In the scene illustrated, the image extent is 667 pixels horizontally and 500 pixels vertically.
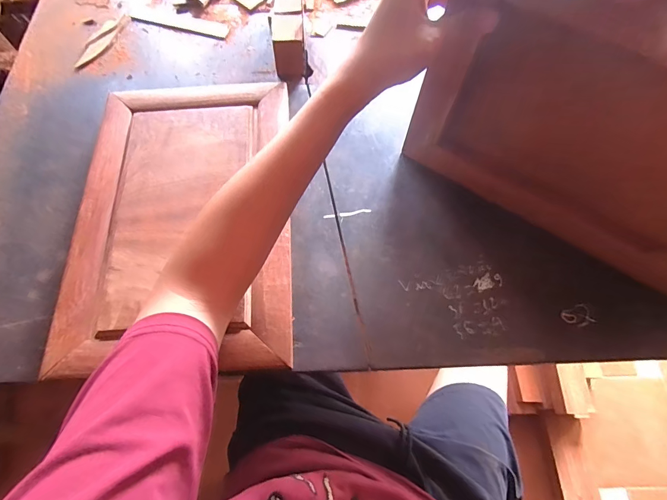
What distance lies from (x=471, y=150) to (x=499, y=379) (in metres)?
0.446

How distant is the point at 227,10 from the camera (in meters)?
0.575

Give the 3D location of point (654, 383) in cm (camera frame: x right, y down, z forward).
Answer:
(93.7, 39.4, 106.7)

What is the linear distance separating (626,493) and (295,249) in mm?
1264

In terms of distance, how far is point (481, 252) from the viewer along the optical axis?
415mm

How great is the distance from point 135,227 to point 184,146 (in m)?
0.118

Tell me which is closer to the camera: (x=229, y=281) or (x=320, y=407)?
(x=229, y=281)

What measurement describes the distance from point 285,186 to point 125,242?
19.9 centimetres

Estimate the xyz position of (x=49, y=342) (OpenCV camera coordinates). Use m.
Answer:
(-0.282, 0.092, 0.328)

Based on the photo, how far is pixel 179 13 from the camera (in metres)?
0.575

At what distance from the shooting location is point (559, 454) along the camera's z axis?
1.025 meters

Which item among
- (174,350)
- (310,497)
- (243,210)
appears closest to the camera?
(174,350)

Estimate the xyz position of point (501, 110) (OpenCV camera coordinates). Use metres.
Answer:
(0.168, -0.140, 0.362)

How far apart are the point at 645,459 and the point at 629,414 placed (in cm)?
12.7

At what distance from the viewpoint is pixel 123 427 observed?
0.632 ft

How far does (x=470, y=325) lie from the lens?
37.7 centimetres

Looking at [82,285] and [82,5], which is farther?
[82,5]

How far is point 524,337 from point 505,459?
260 mm

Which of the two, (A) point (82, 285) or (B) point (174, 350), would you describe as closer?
(B) point (174, 350)

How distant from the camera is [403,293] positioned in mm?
389

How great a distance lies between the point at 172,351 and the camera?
238 millimetres

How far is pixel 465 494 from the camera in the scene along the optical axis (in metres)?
0.436

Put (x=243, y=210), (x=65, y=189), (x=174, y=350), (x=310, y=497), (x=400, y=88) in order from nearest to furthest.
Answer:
(x=174, y=350) → (x=243, y=210) → (x=310, y=497) → (x=65, y=189) → (x=400, y=88)
